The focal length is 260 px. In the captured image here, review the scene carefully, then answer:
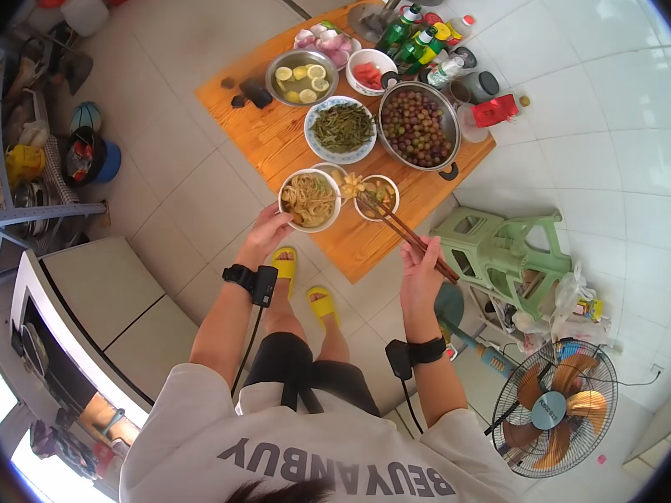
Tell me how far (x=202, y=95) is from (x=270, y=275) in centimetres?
59.1

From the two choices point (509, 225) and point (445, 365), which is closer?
point (445, 365)

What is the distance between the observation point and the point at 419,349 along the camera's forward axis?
0.382 meters

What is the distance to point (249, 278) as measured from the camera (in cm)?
43.4

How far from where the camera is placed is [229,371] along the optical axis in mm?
339

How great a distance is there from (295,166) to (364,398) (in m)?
0.668

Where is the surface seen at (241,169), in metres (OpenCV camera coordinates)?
(-0.442, -0.379, 1.108)

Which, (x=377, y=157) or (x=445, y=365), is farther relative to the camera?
(x=377, y=157)

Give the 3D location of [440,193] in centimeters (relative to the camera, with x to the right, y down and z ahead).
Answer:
(33.2, -18.1, 75.8)

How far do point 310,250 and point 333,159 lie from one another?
67.4 centimetres

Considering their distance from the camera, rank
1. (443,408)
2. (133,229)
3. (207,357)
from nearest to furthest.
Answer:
(207,357)
(443,408)
(133,229)

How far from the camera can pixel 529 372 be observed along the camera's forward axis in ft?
2.166

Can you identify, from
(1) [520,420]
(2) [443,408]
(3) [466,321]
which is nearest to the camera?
(2) [443,408]

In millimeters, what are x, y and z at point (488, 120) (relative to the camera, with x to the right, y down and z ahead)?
(475, -399, 618)

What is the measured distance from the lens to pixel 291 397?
45.3 centimetres

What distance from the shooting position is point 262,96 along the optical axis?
1.976 ft

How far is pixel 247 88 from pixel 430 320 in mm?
734

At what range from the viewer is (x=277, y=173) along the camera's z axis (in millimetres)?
659

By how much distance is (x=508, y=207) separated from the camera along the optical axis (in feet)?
3.138

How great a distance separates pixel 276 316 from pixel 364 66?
0.837m

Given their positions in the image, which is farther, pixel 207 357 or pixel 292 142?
pixel 292 142

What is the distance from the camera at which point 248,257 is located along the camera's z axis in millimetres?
451

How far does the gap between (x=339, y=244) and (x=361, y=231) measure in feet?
0.248
